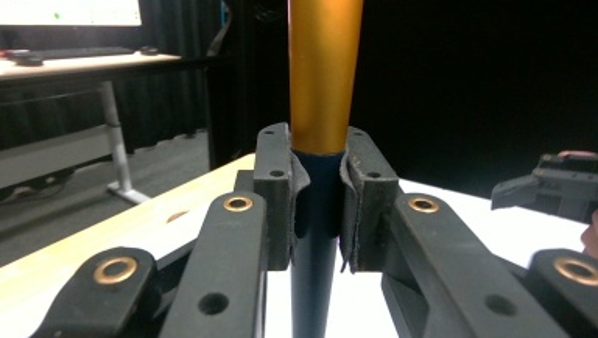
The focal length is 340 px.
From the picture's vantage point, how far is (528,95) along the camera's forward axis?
0.947m

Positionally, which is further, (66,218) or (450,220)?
(66,218)

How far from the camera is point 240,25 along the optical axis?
4.414 feet

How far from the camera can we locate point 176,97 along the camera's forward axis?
8.131 feet

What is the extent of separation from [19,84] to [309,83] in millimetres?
1097

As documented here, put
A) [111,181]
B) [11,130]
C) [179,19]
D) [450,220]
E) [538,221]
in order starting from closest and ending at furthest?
[450,220] → [538,221] → [11,130] → [111,181] → [179,19]

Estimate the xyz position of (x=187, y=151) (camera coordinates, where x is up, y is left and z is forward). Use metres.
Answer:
(0.126, 0.819, 2.455)

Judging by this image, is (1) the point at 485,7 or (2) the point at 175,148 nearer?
(1) the point at 485,7

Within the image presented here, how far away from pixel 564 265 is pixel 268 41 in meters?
1.479

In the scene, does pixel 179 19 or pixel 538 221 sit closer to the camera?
pixel 538 221

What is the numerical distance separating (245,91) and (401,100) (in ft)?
2.199

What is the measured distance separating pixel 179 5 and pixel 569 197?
99.02 inches

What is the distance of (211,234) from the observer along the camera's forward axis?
0.065 m

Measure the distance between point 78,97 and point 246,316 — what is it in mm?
2107

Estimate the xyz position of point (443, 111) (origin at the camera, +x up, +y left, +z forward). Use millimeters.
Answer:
(181, -451, 1073)

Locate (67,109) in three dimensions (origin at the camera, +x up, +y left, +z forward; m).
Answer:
(0.310, 1.212, 1.713)

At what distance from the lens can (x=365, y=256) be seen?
90 millimetres

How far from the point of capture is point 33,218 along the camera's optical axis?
1592mm

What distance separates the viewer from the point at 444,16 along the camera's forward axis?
99.6 centimetres

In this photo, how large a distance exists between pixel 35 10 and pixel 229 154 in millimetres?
981

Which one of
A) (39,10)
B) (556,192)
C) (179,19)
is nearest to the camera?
(556,192)

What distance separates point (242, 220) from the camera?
0.070m

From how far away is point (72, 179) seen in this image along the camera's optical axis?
1985mm
